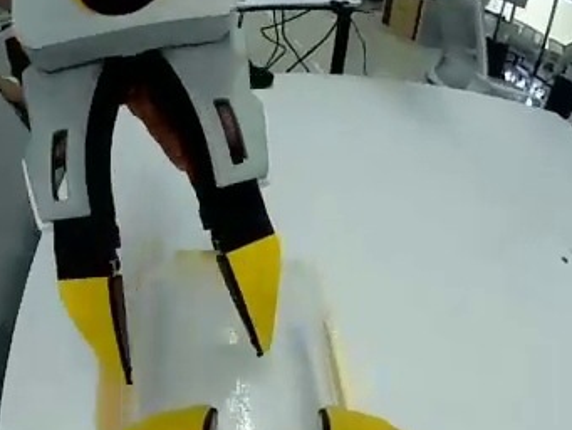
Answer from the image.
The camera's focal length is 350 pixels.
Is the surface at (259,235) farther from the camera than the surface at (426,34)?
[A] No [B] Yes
A
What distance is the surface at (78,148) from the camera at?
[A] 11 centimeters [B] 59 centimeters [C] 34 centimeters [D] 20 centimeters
A
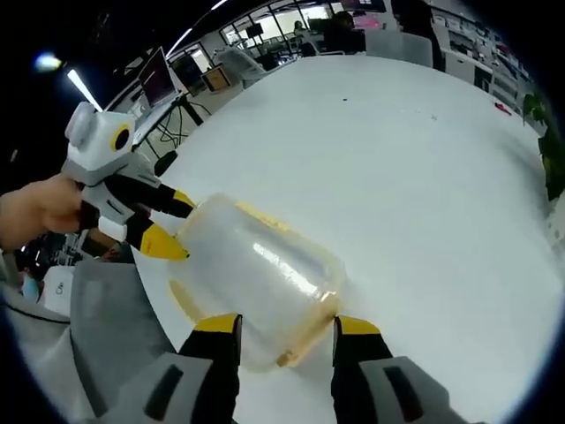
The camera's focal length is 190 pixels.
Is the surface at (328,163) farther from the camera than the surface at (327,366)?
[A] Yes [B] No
A
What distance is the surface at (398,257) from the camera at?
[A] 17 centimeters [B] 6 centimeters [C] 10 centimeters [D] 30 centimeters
A
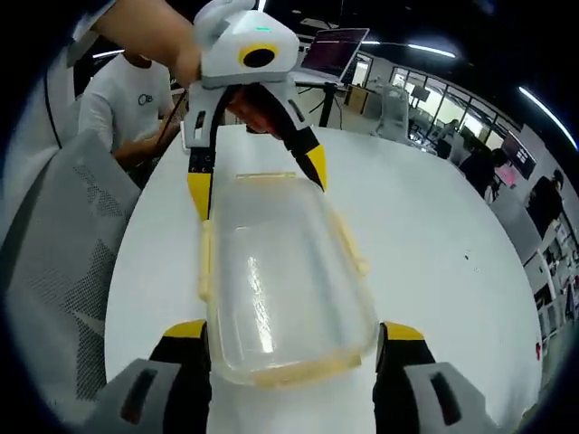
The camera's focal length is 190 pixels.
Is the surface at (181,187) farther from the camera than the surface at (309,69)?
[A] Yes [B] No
B
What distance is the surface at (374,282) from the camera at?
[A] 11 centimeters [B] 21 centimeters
B
